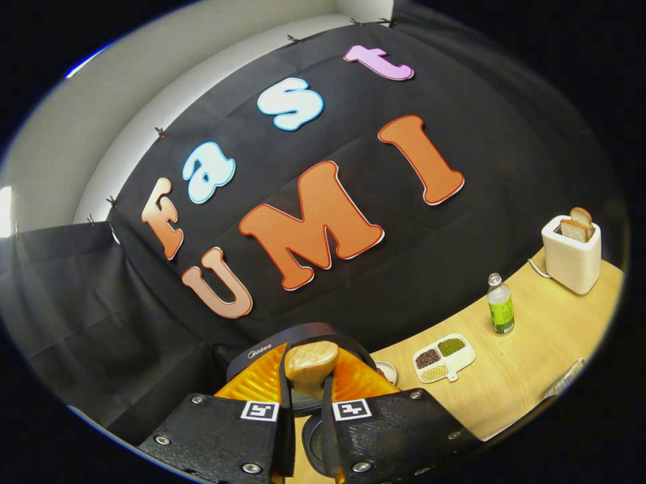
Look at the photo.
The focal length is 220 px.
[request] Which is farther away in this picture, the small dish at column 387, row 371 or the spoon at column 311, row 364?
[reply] The small dish.
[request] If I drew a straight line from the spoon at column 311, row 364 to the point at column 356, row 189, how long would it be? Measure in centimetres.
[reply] 56.4 cm.
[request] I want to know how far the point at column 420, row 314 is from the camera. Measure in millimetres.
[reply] 643 mm.
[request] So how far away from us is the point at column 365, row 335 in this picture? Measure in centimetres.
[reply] 69.6 cm.
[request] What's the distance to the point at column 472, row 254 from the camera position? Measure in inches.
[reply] 22.4 in.
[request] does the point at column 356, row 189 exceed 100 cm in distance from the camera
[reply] No.
